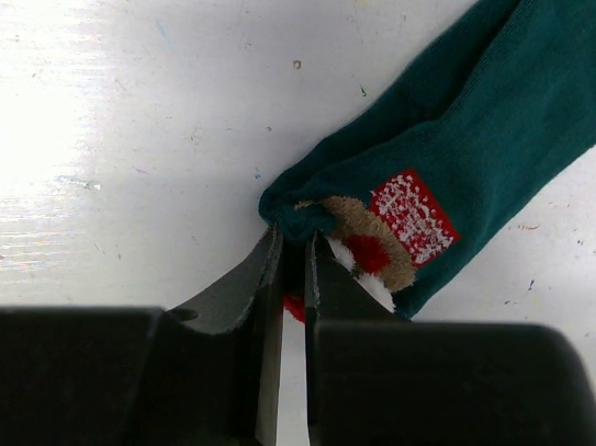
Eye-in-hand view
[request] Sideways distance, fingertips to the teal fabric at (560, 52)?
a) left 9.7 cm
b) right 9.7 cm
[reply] b) right 9.7 cm
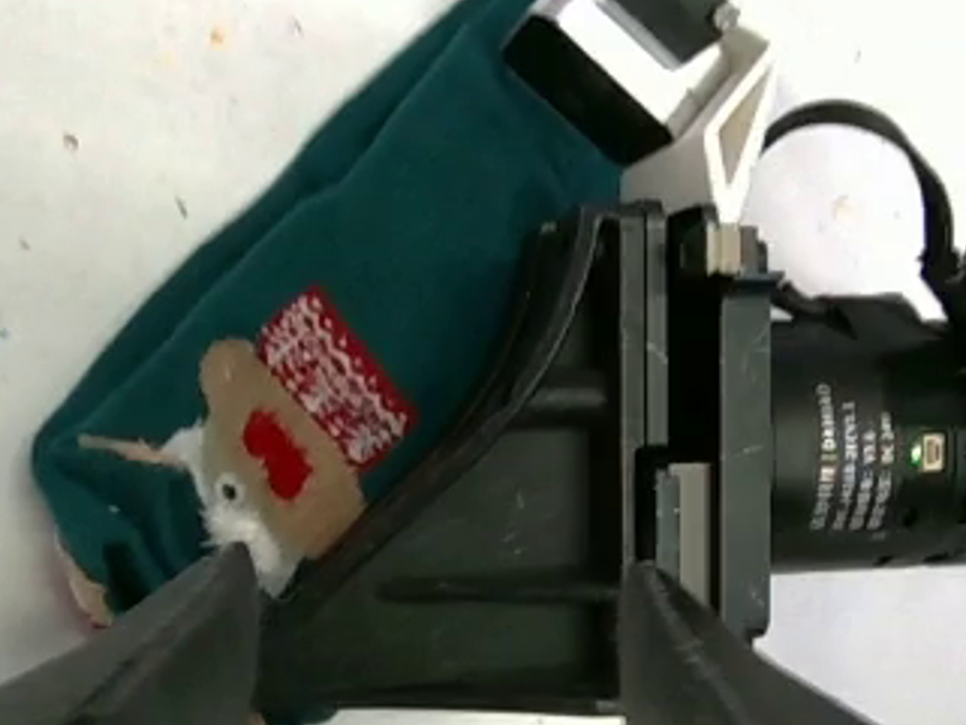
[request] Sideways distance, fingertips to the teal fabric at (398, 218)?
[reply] Left 1.5 cm
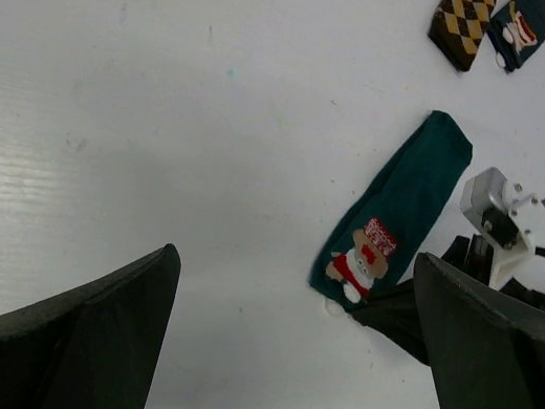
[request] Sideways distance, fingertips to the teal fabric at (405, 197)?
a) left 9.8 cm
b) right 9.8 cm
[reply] b) right 9.8 cm
